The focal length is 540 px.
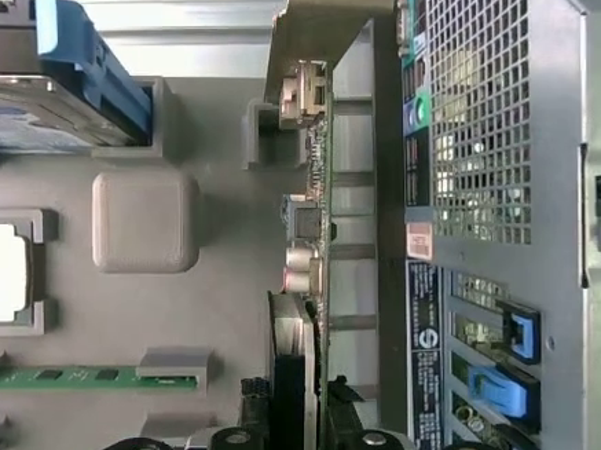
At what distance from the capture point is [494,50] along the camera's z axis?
0.620ft

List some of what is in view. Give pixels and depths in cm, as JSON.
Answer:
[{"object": "grey parts tray", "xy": [202, 306], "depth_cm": 29.6}, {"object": "gpu", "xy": [300, 306], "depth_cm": 14.9}]

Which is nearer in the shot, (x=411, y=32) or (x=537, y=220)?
(x=537, y=220)

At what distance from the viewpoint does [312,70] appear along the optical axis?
13.9cm

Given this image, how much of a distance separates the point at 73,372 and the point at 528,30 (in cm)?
25.7

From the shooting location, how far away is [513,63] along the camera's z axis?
0.175m

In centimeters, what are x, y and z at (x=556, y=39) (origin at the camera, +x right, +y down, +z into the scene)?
(6.9, -5.1, 15.1)

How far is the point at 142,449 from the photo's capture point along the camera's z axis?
0.323 feet

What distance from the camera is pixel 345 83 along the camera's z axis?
303 mm

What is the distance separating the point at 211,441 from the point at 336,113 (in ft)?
0.743

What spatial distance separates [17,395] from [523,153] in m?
0.275

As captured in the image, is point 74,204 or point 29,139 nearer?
point 29,139

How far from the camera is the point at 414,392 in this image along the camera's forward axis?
11.50 inches

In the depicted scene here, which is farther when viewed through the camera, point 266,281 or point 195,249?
point 266,281

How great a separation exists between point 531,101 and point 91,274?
0.229m

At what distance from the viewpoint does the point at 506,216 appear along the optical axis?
0.599 ft

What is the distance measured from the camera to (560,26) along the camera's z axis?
0.486 feet

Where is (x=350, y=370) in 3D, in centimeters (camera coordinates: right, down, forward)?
(2.8, 8.2, 30.7)
